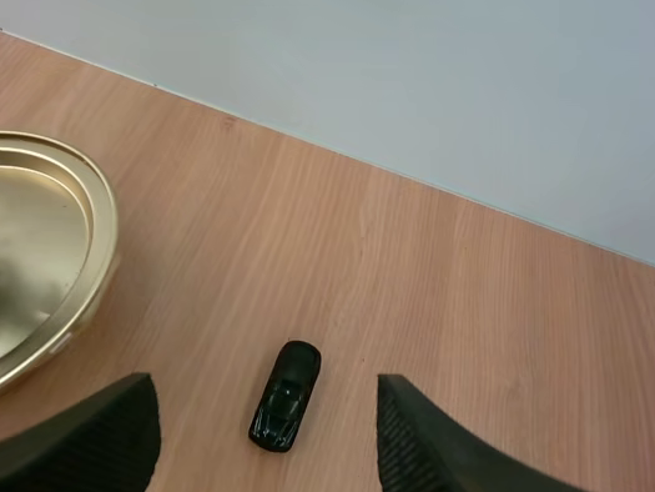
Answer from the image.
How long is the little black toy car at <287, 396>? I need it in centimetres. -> 6.7cm
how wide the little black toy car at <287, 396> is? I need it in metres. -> 0.027m
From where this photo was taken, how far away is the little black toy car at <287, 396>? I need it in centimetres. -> 28.8cm
